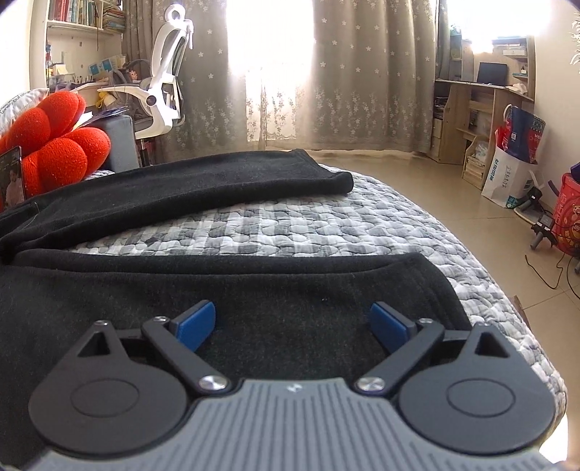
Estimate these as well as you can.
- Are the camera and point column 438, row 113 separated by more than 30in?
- Yes.
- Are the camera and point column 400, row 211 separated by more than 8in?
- Yes.
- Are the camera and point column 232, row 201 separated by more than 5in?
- Yes.
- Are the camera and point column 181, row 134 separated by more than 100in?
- No.
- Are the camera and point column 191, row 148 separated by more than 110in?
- No.
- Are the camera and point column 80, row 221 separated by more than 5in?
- Yes.
